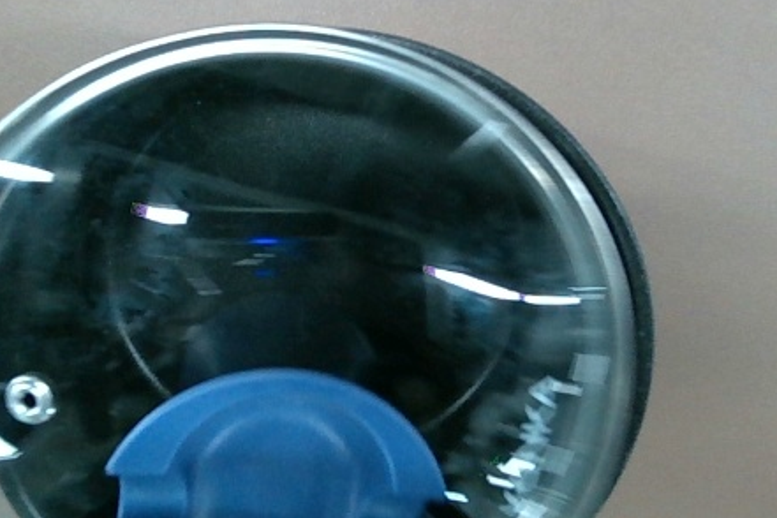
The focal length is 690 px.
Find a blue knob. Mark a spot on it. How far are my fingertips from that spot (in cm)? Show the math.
Where the fingertips would meet: pixel (290, 475), depth ≈ 16.4 cm
Blue knob: pixel (277, 501), depth ≈ 12.1 cm
Ahead = object depth - fingertip depth = 12.1 - 16.4 = -4.3 cm
Right of the fingertips ≈ 0.0 cm
Down from the fingertips ≈ -1.2 cm
Total distance = √(ahead² + right² + down²) = √((-4.3)² + 0.0² + (-1.2)²) = 4.5 cm
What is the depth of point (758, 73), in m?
0.238
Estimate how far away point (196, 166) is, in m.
0.158
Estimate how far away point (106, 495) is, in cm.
14.3
